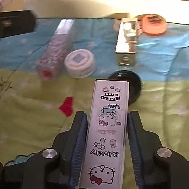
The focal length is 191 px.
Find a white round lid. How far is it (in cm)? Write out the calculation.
Pixel: (80, 62)
Edge pixels: (64, 66), (95, 61)
Size in pixels = √((95 - 64)² + (66 - 61)²) = 31 px
Actual size ≈ 3.0 cm
Depth = focal length × actual size / size in pixels = 191 × 3.0 / 31 = 18.5 cm
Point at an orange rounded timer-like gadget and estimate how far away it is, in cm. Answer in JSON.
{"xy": [154, 24], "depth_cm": 21.3}
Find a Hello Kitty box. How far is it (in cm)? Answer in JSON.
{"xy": [106, 135], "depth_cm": 11.0}
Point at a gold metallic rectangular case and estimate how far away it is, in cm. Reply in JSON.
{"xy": [126, 45], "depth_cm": 18.5}
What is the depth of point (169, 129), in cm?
13.9
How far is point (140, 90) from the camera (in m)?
0.158
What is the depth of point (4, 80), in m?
0.187
